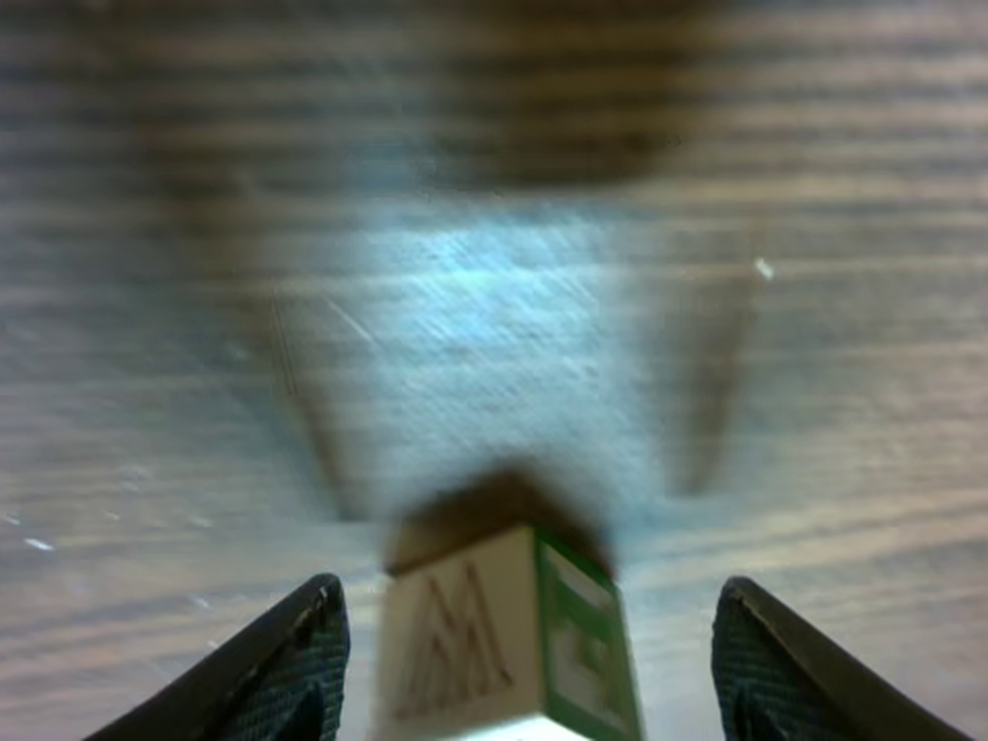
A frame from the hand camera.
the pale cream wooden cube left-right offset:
left by 0.003 m
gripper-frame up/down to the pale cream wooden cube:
down by 0.002 m
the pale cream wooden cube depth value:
0.090 m
